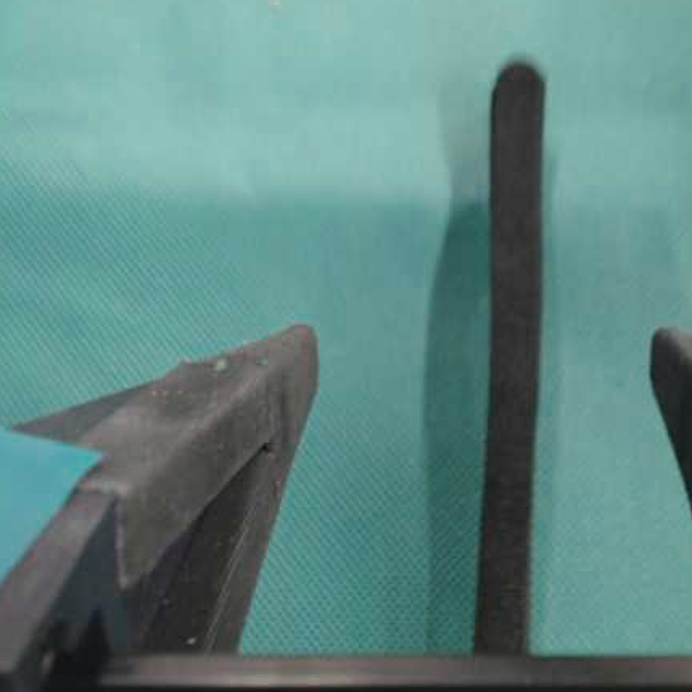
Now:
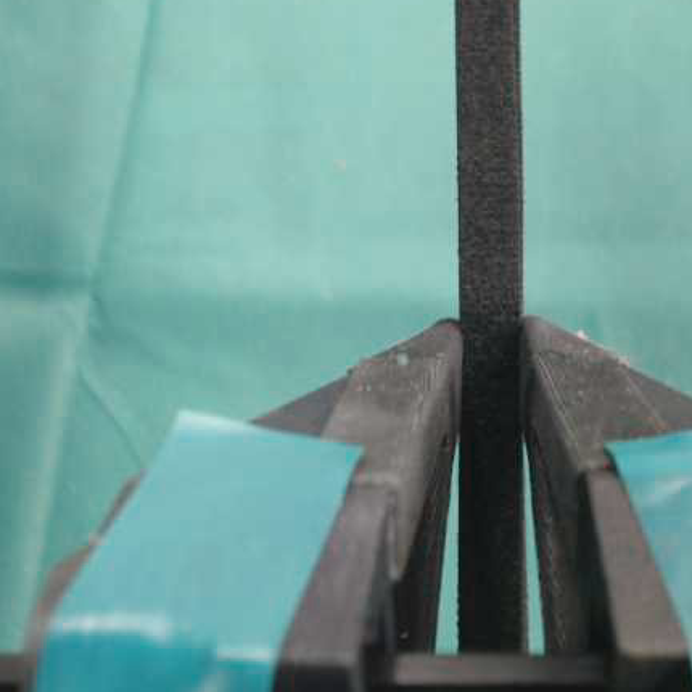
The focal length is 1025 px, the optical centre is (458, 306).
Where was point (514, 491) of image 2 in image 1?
moved
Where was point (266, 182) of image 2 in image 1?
[156, 21]
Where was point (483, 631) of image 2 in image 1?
moved
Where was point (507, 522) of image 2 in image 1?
moved
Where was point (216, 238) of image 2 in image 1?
[76, 105]
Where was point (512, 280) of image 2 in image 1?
moved
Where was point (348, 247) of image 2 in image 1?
[280, 117]
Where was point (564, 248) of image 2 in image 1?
[615, 119]
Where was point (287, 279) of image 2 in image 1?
[183, 166]
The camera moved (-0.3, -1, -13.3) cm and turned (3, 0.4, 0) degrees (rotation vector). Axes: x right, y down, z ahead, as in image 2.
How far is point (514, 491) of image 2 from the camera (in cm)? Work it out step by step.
Same point in image 1: it moved, so can't triangulate
Estimated depth ~ 15.1 cm
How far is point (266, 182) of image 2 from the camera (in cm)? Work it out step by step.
Same point in image 1: (156, 21)
Lens distortion: small
Corrected for the turn = (156, 21) rotated by (-3, -0.4, 0) degrees = (152, 78)
Parallax in x = 152 - 266 = -114 px
Pixels from centre = 152 - 458 = -306 px
Depth = (focal length * move right - pixels from centre * move ahead) / parallax = (1025 * (-0.3) - (-306) * (-13.3)) / (-114) = (-307.5 - 4069.8) / (-114) = -4377.3 / (-114) = 38.4 cm
